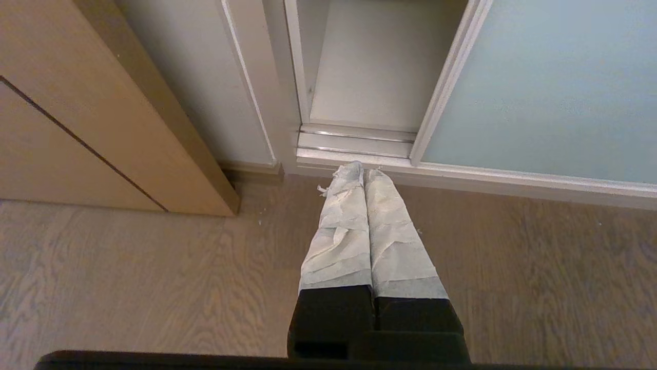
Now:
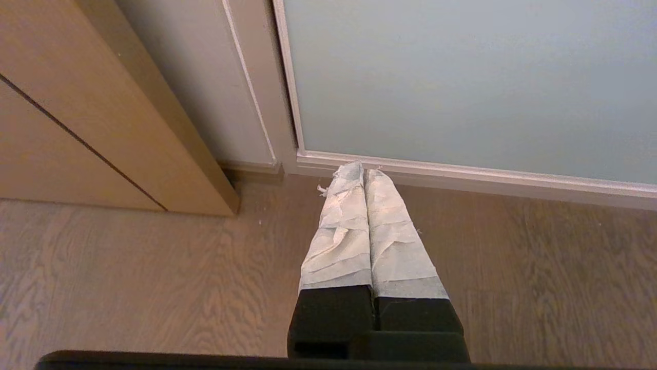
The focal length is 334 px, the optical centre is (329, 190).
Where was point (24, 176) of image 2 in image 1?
[24, 176]
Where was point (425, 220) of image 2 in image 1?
[425, 220]
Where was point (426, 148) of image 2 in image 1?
[426, 148]
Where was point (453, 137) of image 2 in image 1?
[454, 137]
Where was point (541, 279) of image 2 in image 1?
[541, 279]
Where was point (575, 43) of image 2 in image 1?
[575, 43]
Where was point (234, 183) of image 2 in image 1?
[234, 183]
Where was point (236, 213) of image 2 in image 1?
[236, 213]
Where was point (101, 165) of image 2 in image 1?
[101, 165]
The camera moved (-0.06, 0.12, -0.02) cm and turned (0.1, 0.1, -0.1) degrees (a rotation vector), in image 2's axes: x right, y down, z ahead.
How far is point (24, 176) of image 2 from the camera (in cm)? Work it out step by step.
Same point in image 1: (24, 176)
Lens distortion: small
Without the rotation = (24, 176) rotated by (-0.1, -0.1, 0.1) degrees = (23, 176)
Disparity in x = 23 - 24 = -1 px, too small to triangulate
Depth by eye ≈ 64.1 cm
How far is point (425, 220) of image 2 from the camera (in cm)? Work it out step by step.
Same point in image 1: (425, 220)
Lens distortion: small
Without the rotation = (425, 220) rotated by (-0.1, -0.1, 0.1) degrees = (424, 221)
Disparity in x = 424 - 425 = -1 px, too small to triangulate
Depth by eye ≈ 77.2 cm
